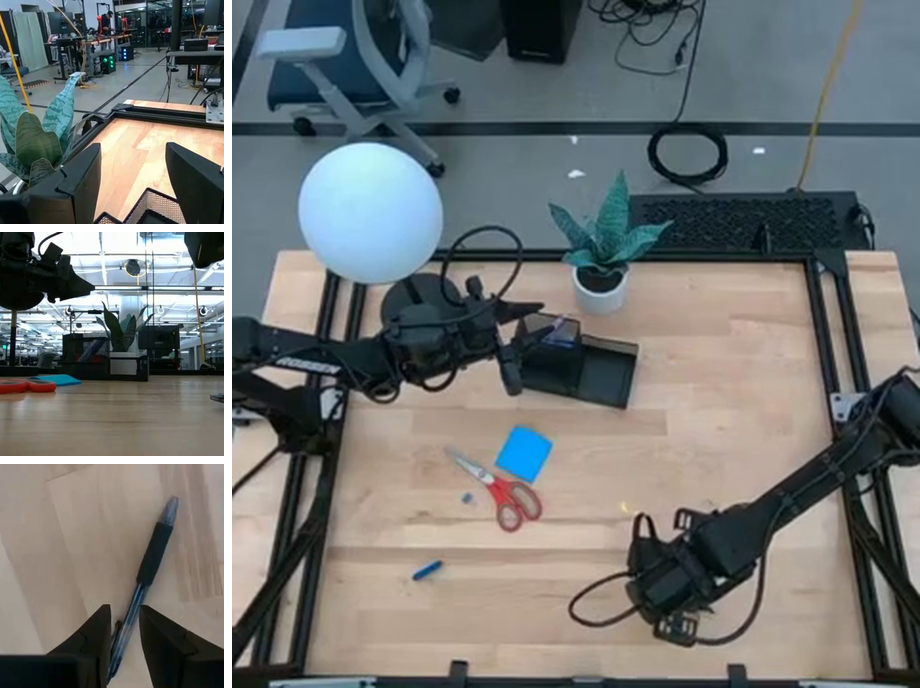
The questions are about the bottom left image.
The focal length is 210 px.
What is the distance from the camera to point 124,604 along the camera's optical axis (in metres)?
0.152

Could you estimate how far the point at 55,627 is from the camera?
0.548 ft

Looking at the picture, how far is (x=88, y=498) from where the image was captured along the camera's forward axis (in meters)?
0.136

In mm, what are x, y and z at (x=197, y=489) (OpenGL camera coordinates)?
(51, 52, -125)

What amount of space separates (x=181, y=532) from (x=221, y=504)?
0.027 metres

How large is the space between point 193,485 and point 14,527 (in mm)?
126

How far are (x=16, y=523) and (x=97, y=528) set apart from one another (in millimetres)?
61

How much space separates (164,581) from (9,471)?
0.432 ft

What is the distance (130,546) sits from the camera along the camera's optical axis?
5.50 inches

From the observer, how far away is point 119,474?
129 mm

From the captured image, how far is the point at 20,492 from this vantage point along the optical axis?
0.464ft

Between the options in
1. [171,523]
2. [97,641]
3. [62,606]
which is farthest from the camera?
[62,606]

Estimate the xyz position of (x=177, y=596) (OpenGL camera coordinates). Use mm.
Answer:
(45, -14, -144)

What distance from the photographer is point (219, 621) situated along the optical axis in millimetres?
144

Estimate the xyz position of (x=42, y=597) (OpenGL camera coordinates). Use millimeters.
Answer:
(-56, -17, -161)

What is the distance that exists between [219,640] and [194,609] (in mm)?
29

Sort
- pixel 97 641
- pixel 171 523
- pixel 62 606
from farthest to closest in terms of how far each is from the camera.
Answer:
1. pixel 62 606
2. pixel 171 523
3. pixel 97 641

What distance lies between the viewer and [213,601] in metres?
0.141

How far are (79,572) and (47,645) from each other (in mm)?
73

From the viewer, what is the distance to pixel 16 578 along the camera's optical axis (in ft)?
0.526

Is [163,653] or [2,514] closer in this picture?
[163,653]

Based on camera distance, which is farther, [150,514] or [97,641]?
[150,514]

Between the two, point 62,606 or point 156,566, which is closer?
point 156,566
